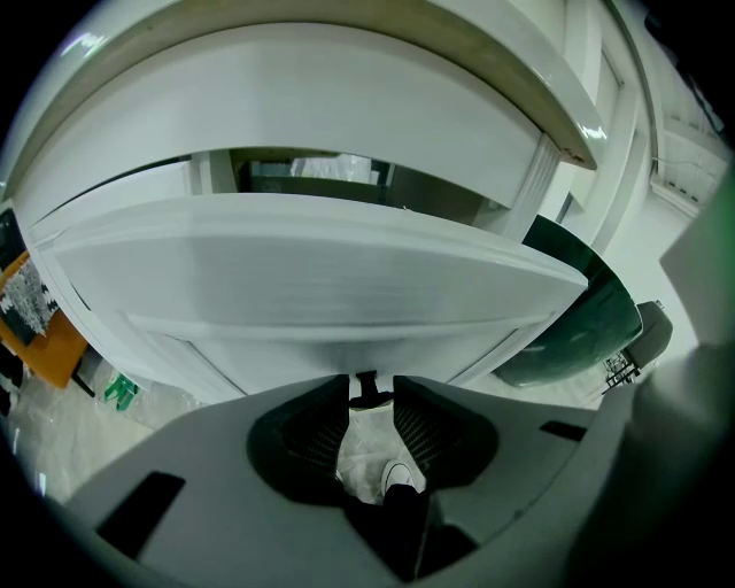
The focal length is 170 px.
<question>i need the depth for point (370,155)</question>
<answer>0.104 m</answer>
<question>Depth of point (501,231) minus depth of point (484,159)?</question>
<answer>0.056 m</answer>
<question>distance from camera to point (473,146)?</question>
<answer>0.103 m</answer>
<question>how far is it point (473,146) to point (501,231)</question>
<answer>0.105 m</answer>
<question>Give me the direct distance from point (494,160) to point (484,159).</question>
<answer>0.012 m</answer>
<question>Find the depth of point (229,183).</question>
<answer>0.120 m</answer>
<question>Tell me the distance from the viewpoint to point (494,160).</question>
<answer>0.111 m</answer>
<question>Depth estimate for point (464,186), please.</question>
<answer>0.127 m</answer>
